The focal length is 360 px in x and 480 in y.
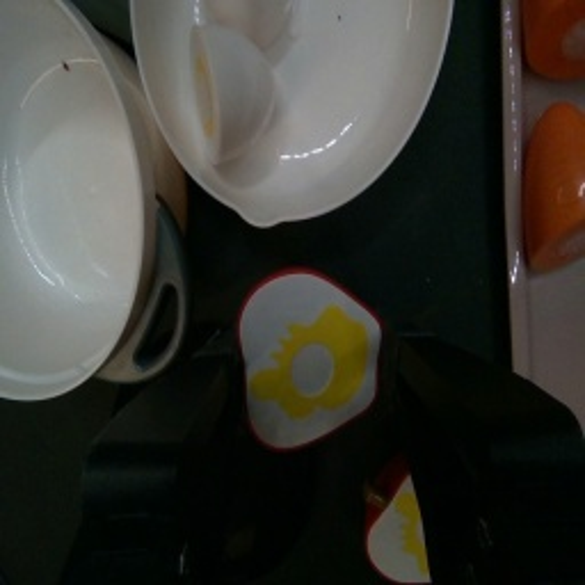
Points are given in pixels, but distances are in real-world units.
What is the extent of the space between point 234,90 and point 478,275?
12.2cm

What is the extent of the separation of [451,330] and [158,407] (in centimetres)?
13.6

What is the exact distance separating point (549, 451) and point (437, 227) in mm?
103

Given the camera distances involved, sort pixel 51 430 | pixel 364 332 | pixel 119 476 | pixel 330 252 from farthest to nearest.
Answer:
pixel 51 430, pixel 330 252, pixel 364 332, pixel 119 476

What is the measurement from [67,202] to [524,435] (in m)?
0.201

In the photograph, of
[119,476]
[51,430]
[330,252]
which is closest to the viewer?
[119,476]

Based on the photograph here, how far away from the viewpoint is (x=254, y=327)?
0.125 metres

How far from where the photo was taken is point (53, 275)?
180mm

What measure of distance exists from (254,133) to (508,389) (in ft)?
0.367

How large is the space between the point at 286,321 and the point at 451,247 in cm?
8.6

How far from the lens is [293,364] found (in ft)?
0.428

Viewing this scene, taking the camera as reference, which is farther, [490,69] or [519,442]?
[490,69]

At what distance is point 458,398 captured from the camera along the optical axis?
0.084 m

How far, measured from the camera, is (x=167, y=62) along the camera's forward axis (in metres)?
0.140

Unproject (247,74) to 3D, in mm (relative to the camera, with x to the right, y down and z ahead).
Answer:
(-18, -61, 134)

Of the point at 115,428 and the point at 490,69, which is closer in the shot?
the point at 115,428

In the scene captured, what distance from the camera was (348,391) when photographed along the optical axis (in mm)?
136

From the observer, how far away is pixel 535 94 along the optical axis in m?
0.143

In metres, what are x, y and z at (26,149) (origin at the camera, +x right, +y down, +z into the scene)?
(-0.133, -0.052, 0.175)

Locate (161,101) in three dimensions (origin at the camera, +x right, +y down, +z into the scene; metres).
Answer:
(-0.052, -0.055, 0.139)

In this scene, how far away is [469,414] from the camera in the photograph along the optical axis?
7.9 cm

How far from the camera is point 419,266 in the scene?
16.6cm

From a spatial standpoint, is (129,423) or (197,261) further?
(197,261)
